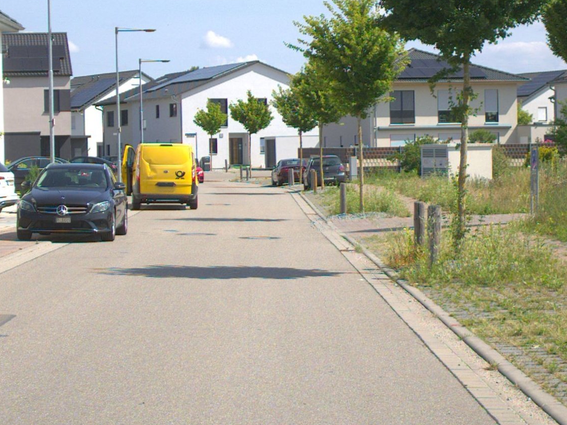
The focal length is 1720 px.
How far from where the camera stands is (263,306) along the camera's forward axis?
17.9 m

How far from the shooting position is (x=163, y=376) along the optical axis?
1217 centimetres

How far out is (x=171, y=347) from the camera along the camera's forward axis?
13914mm

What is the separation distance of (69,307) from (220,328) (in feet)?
8.61

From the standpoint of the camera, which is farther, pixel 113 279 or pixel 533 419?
pixel 113 279

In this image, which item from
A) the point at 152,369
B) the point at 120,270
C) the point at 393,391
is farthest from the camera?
the point at 120,270

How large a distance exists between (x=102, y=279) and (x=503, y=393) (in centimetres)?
1080

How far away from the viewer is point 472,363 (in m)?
13.0

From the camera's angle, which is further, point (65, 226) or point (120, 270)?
point (65, 226)

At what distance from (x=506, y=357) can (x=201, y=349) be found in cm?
241

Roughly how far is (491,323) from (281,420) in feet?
19.0

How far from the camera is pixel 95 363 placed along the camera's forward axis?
504 inches

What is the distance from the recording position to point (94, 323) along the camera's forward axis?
15.9 m

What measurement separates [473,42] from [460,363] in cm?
969

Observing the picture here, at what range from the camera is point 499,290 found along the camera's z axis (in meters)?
19.0

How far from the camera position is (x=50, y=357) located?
13157 mm

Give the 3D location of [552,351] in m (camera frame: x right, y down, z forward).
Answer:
(2.06, 1.06, 13.28)

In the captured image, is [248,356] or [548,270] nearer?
[248,356]

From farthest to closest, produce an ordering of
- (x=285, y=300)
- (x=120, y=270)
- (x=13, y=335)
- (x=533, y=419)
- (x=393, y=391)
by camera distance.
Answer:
1. (x=120, y=270)
2. (x=285, y=300)
3. (x=13, y=335)
4. (x=393, y=391)
5. (x=533, y=419)

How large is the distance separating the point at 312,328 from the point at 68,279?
6.52 m

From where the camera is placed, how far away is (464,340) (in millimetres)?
14654

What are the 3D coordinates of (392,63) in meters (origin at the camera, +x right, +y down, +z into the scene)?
(2.72, -3.71, 43.18)

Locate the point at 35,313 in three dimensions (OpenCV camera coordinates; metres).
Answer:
(-2.45, 0.99, 16.97)
